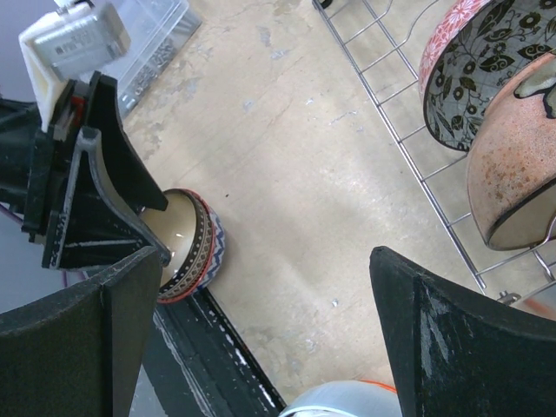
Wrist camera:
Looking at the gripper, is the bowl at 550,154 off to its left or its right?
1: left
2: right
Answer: 2
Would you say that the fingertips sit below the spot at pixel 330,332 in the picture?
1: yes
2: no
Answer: 2
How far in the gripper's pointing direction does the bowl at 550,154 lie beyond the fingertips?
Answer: 0.03 m.
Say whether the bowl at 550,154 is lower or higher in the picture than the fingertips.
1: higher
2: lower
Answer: 1
